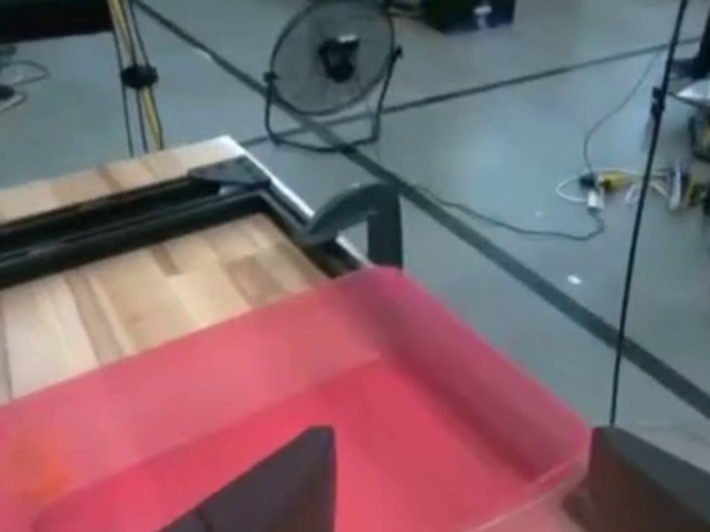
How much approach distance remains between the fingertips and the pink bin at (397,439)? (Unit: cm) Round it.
Approx. 25 centimeters.
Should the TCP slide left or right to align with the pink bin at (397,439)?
Confirmed: left.
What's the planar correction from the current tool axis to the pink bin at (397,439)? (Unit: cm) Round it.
Move 2 centimeters left and 13 centimeters down.
